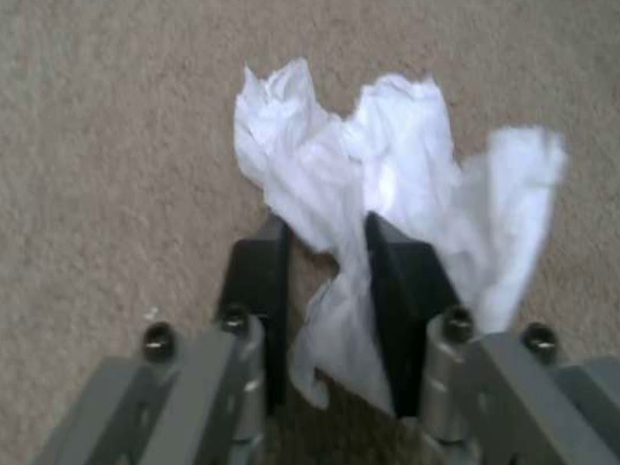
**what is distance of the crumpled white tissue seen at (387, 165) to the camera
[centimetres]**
13.4 cm.

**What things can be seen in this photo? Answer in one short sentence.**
A crumpled white tissue, a two-fingered gripper and a brownish carpet-like surface are in view.

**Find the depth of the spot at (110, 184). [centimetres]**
13.4 cm.

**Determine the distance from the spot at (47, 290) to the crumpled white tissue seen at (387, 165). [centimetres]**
11.7 cm.

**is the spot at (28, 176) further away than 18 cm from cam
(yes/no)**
No.

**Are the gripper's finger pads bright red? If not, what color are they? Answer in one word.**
Black

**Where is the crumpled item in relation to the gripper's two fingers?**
Partly between the fingers

